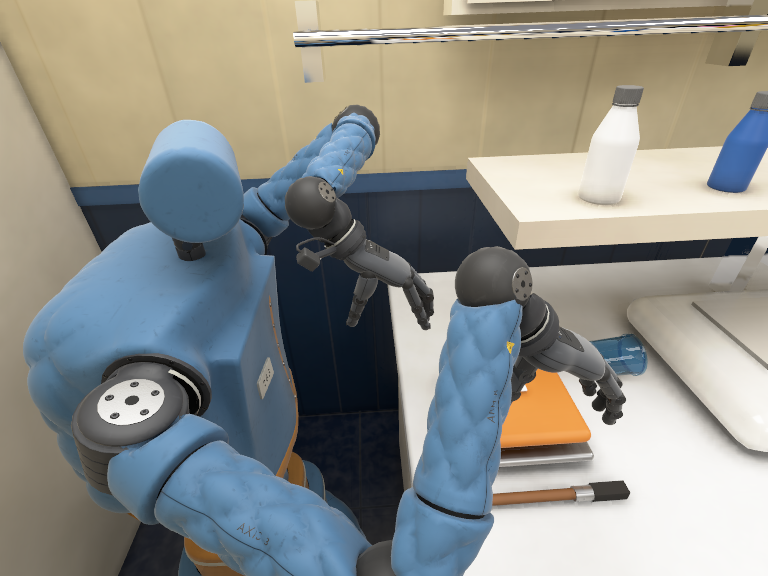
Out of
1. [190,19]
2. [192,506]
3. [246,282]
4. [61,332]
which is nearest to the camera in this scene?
[192,506]

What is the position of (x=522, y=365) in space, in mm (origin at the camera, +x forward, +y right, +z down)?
(475, 165, 92)

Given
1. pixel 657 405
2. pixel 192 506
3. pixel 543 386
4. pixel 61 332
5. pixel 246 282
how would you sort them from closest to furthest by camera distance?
pixel 192 506
pixel 61 332
pixel 246 282
pixel 543 386
pixel 657 405

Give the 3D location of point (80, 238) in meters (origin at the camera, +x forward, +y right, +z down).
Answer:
(1.272, -0.967, -0.158)

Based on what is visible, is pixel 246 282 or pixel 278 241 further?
pixel 278 241

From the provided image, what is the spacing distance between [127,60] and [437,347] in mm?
1115

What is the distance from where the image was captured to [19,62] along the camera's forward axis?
105.3 centimetres

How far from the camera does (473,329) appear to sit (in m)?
0.35

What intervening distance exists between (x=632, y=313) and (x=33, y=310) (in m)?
1.58

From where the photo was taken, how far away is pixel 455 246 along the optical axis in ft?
4.71

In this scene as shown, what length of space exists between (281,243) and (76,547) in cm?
109.9

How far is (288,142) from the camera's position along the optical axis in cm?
120.4

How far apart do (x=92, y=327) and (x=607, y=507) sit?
0.81 meters

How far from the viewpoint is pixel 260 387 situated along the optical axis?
2.163 ft

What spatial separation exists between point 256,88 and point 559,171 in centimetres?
83.9

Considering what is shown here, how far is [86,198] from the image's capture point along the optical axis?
125.8cm

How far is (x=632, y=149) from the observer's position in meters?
0.64

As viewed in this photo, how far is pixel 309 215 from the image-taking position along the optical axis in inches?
20.90

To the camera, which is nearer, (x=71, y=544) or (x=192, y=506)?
(x=192, y=506)

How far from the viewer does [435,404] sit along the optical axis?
1.190 feet

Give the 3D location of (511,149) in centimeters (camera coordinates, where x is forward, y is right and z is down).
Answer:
(125.4, 40.1, -43.5)

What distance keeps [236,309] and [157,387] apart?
0.620ft
